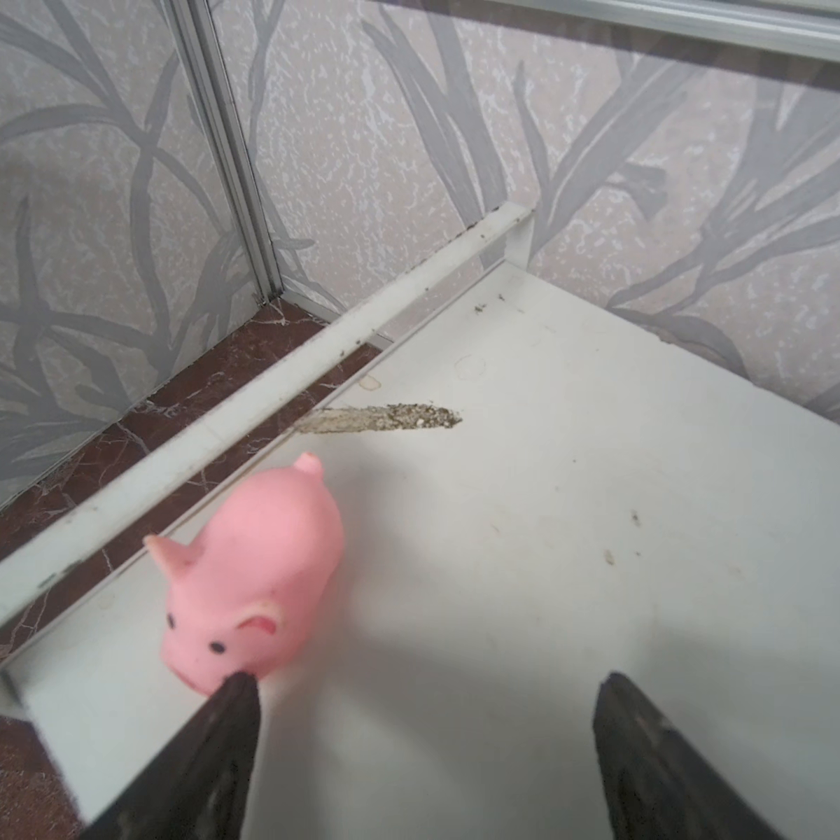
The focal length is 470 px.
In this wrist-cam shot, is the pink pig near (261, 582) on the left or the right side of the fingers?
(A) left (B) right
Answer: (A)
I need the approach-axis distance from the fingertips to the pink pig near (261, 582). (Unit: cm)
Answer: 0.9 centimetres.
